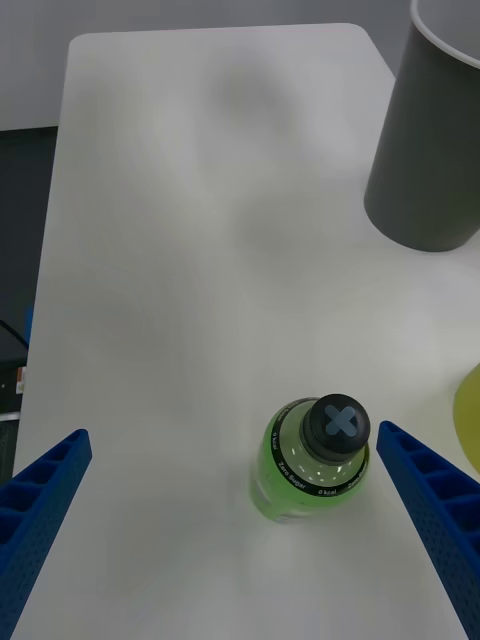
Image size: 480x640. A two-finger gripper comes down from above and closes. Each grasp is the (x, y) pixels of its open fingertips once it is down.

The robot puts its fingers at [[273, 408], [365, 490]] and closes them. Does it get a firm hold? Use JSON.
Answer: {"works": true}

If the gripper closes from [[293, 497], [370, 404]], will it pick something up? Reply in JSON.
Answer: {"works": true}

